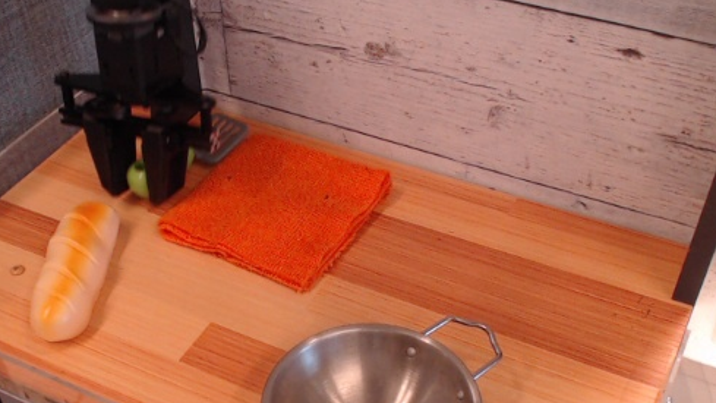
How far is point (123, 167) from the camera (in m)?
0.540
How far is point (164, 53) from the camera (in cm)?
49.9
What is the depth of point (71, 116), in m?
0.524
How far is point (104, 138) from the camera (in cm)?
51.4
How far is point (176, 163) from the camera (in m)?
0.529
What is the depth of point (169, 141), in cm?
49.8
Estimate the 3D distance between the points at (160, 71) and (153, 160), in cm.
5.0
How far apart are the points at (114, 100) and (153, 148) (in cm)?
3.3
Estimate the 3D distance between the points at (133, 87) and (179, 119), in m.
0.030
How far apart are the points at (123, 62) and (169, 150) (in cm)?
5.3
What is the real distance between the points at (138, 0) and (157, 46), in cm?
3.2
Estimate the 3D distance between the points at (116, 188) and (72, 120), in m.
0.046
